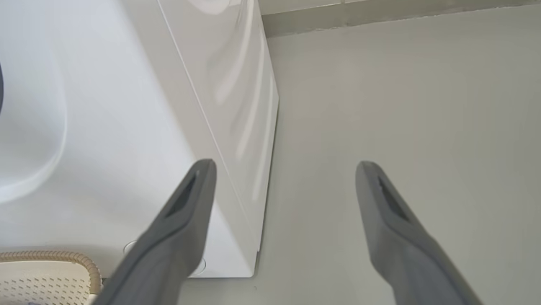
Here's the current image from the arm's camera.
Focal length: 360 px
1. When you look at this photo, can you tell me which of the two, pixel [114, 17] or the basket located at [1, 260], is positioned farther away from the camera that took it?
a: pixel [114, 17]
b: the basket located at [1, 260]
b
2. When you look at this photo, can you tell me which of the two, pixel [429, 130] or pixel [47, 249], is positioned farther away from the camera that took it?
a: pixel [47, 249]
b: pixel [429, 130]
b
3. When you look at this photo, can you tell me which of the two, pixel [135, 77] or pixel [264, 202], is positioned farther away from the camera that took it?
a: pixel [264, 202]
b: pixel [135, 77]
a
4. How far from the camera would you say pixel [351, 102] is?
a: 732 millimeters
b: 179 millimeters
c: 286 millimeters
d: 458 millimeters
a
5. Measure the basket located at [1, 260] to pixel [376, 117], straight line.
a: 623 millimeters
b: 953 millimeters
a
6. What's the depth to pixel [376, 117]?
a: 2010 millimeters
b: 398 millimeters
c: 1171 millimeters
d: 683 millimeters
d
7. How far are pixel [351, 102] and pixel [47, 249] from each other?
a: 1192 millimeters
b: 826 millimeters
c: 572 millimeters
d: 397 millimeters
c
